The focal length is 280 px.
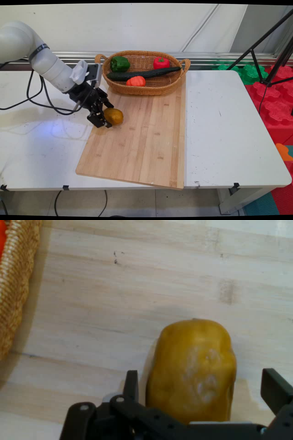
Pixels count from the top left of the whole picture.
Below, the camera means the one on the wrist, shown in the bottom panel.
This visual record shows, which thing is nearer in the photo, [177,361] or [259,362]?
[177,361]

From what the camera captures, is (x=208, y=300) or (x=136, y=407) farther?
(x=208, y=300)

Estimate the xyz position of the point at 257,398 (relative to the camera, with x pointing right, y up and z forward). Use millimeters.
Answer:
(84, -53, 212)

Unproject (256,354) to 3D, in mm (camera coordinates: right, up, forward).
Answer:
(87, -19, 220)

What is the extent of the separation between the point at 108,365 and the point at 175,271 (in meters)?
0.099

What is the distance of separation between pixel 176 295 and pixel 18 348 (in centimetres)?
13.8

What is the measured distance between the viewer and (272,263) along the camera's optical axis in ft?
0.788

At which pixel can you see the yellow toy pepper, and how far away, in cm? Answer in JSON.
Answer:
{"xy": [192, 368], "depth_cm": 17.1}

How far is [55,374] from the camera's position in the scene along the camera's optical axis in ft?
0.726

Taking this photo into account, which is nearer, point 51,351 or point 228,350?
point 228,350

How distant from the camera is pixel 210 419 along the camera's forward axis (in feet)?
0.543

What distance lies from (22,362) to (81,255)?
105 mm

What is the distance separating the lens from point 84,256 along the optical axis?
248 mm

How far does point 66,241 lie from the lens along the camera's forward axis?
0.253m

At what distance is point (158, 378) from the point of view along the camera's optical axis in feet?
0.585

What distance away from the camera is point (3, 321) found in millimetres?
177

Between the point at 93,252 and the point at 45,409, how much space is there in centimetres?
13.8

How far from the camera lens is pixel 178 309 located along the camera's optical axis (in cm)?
23.2
